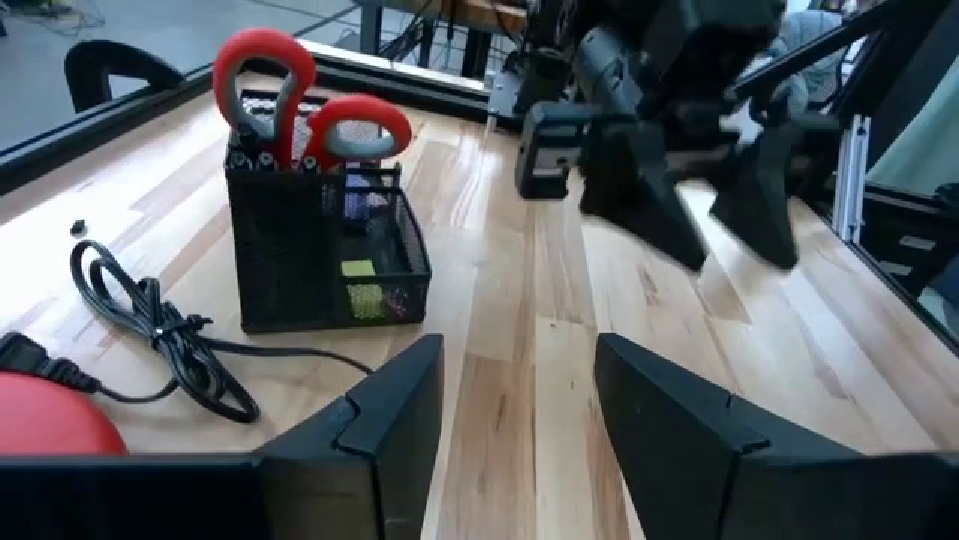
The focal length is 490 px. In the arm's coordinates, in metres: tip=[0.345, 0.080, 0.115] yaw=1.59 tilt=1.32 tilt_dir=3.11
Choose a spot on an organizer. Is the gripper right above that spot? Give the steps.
Organizer: pixel (334, 272)
Where the gripper would land: below the image
Offset right in the image ≈ -0.076 m
Offset up in the image ≈ 0.136 m
Image right, in the arm's axes = (cos(yaw), sin(yaw)) = (cos(1.59), sin(1.59)) = (-0.019, 1.000)
Image up, in the arm's axes = (-sin(yaw), cos(yaw)) = (-1.000, -0.019)
Move = offset right * image right + offset up * image up = -0.076 * (-0.019, 1.000) + 0.136 * (-1.000, -0.019) = (-0.135, -0.079) m
Target = tip + move = (0.345, 0.080) + (-0.135, -0.079) = (0.210, 0.001) m
Distance to move = sqrt((-0.135)^2 + (-0.079)^2) = 0.156 m
Lined up (within 0.02 m)? 0.156 >= 0.02, so no
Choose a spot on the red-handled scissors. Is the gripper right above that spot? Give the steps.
Red-handled scissors: pixel (267, 44)
Where the gripper would land: below the image
Offset right in the image ≈ -0.099 m
Offset up in the image ≈ 0.119 m
Image right, in the arm's axes = (cos(yaw), sin(yaw)) = (cos(1.59), sin(1.59)) = (-0.019, 1.000)
Image up, in the arm's axes = (-sin(yaw), cos(yaw)) = (-1.000, -0.019)
Move = offset right * image right + offset up * image up = -0.099 * (-0.019, 1.000) + 0.119 * (-1.000, -0.019) = (-0.117, -0.101) m
Target = tip + move = (0.345, 0.080) + (-0.117, -0.101) = (0.228, -0.021) m
Distance to move = sqrt((-0.117)^2 + (-0.101)^2) = 0.155 m
Lined up (within 0.02 m)? 0.155 >= 0.02, so no
